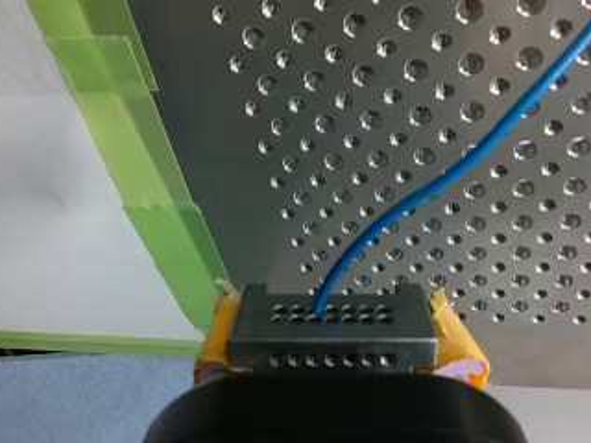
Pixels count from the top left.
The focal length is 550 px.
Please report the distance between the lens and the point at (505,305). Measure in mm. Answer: 293 mm
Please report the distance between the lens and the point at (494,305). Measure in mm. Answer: 295 mm
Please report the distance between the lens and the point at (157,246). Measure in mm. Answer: 324 mm
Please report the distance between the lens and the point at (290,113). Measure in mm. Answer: 240 mm
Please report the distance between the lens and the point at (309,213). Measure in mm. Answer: 278 mm
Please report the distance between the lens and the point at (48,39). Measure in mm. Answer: 243 mm
